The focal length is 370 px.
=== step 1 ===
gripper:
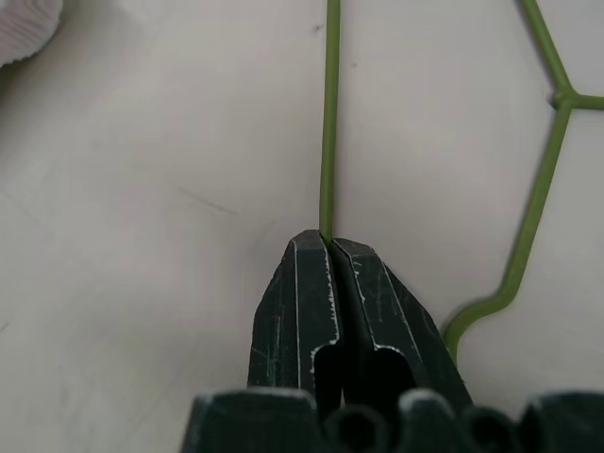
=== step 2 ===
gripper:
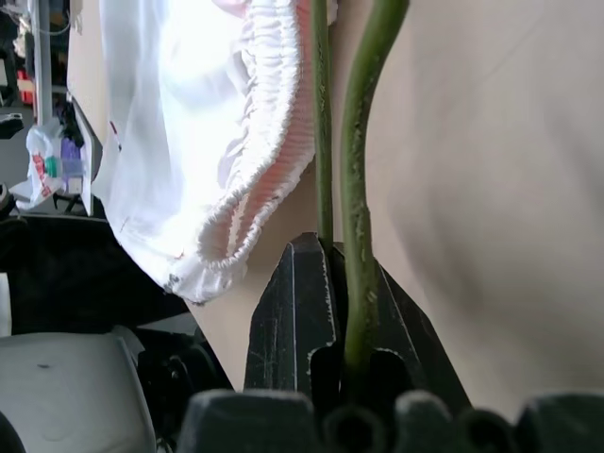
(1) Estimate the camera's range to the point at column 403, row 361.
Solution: 57 mm.
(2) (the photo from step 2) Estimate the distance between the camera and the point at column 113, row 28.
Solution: 306 mm.
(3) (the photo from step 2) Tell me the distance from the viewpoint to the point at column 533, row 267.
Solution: 86 mm.
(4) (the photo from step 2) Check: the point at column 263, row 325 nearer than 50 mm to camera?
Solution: No.
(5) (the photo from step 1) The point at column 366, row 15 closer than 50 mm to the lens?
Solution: No.
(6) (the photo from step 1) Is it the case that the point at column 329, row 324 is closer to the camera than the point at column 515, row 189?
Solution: Yes.
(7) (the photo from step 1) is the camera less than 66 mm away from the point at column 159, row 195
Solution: No.
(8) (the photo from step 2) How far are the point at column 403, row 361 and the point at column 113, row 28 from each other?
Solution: 353 mm.
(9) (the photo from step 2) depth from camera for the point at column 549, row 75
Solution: 81 mm.
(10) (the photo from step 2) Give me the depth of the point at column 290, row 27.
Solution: 124 mm.
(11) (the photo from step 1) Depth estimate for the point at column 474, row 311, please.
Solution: 95 mm.
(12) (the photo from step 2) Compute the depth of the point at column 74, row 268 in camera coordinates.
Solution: 819 mm.
